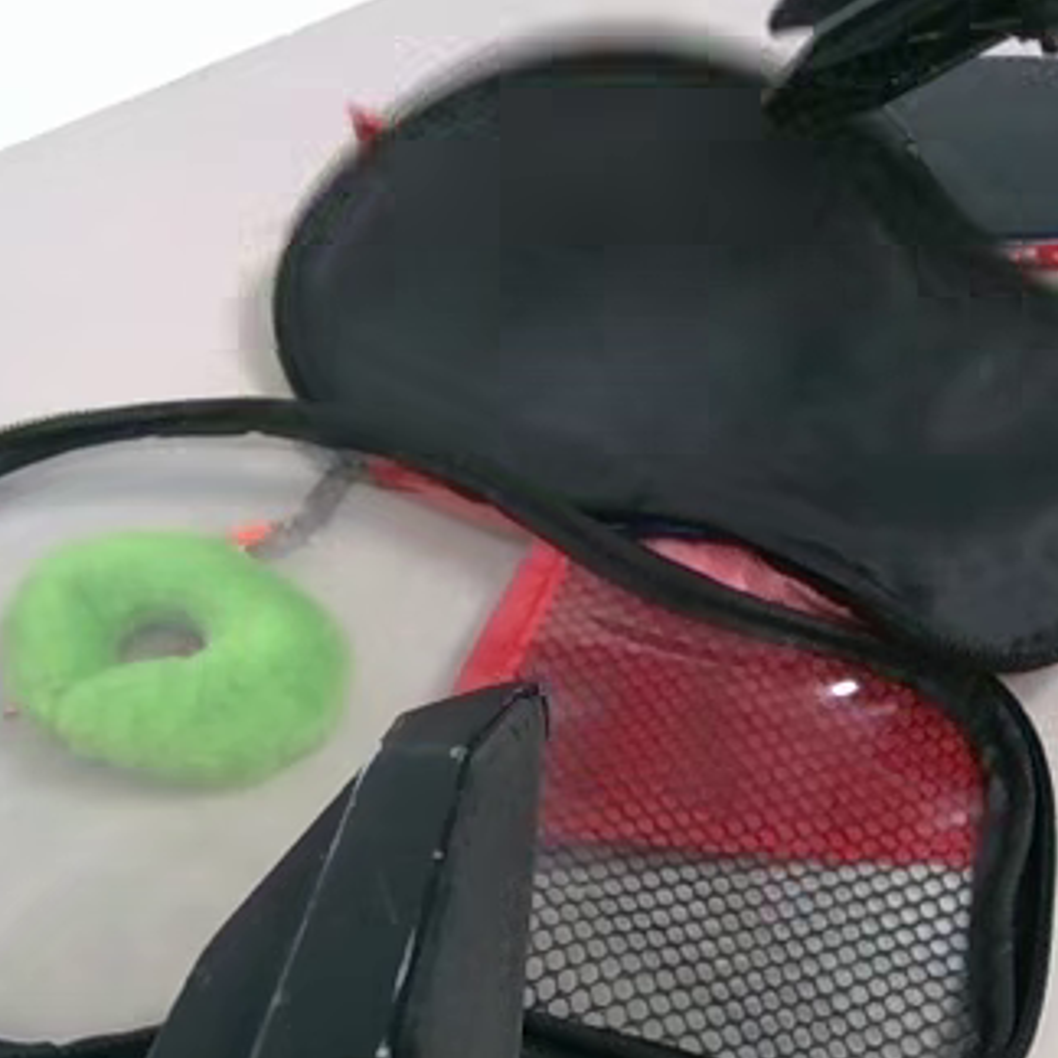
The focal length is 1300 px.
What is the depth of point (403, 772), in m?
0.077
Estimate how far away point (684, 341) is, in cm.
34.7
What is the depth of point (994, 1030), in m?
0.211
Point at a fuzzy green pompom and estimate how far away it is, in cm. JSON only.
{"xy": [226, 710], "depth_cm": 25.3}
